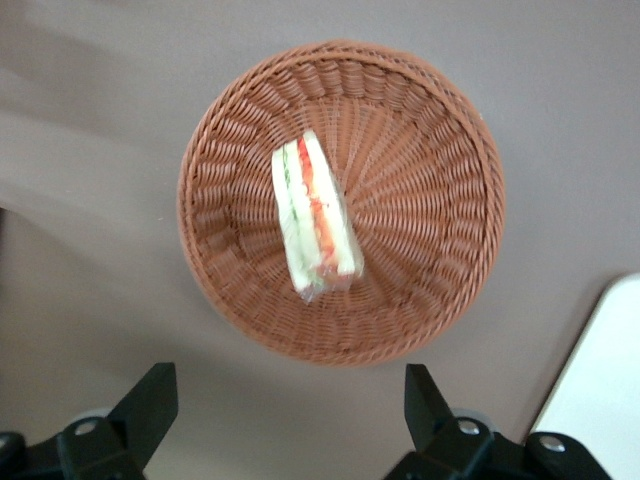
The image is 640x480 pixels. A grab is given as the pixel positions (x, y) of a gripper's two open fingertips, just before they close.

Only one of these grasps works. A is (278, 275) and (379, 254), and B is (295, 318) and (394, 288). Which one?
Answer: A

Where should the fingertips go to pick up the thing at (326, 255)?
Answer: [[277, 248], [355, 214]]

